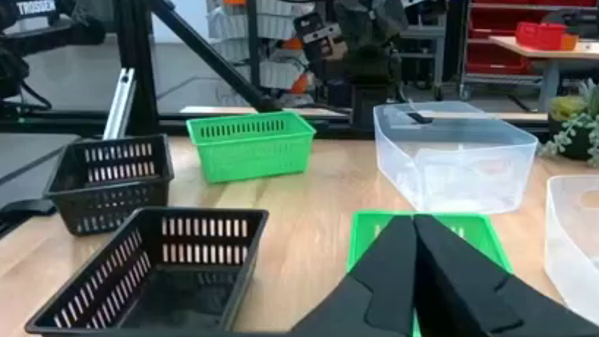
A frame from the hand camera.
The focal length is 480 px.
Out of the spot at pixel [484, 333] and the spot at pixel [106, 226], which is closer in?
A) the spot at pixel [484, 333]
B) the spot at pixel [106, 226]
A)
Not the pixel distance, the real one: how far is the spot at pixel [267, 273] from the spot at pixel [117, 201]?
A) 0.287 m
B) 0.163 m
B)
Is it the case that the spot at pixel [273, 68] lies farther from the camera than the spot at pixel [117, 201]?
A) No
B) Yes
B)
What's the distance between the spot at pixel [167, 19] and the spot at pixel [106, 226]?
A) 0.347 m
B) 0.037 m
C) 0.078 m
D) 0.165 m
A)
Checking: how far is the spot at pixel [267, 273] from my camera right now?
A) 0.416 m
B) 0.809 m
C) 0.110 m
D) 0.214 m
A)
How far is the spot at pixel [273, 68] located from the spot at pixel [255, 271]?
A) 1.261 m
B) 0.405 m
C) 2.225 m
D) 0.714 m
C)
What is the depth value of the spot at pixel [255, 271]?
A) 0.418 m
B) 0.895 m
A)
